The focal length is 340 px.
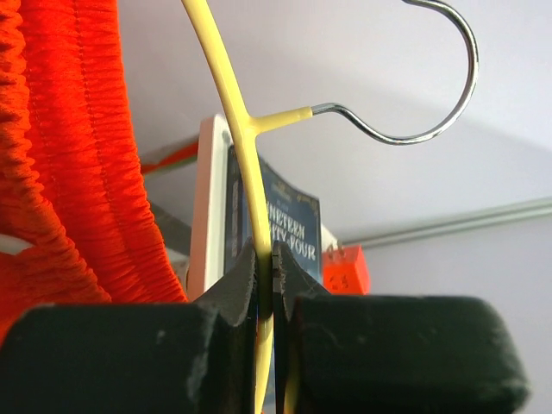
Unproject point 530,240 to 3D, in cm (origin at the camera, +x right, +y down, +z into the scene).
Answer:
(55.0, 6.8, 72.7)

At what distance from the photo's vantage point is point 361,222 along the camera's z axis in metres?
0.79

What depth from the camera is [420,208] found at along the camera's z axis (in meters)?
0.74

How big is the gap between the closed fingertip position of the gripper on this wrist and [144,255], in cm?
7.6

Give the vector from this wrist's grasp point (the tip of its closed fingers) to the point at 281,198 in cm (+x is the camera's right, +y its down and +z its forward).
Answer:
(0.8, -2.8, 19.7)

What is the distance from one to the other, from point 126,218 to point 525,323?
2.524ft

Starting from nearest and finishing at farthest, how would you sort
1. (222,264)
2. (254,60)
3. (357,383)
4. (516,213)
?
(357,383)
(222,264)
(254,60)
(516,213)

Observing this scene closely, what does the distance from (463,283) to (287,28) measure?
0.64m

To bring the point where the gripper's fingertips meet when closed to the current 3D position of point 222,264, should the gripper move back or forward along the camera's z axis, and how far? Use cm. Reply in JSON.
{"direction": "forward", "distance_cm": 10.3}

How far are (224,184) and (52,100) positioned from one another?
146mm

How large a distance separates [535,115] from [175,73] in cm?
53.0

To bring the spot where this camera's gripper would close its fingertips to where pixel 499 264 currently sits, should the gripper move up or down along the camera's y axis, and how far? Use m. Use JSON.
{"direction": "down", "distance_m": 0.102}

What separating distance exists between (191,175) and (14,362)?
0.62 meters

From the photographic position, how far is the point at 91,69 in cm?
16.4

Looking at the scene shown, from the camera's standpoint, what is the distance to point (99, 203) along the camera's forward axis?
16.9cm

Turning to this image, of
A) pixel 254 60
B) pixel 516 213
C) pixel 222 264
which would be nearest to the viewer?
pixel 222 264

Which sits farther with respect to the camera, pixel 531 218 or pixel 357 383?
pixel 531 218

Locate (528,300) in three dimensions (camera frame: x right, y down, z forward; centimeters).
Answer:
(50.4, 18.4, 67.1)

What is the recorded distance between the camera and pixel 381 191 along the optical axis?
0.68 m

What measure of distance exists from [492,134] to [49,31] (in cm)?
59.9

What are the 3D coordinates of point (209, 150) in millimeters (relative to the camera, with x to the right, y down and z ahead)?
(-57, -49, 285)

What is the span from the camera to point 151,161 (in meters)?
0.33

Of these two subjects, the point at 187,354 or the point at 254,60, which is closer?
the point at 187,354

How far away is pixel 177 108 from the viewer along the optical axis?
1.599 feet

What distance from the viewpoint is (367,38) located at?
1.305 feet

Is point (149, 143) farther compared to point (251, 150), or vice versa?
point (149, 143)

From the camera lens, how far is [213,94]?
0.47 metres
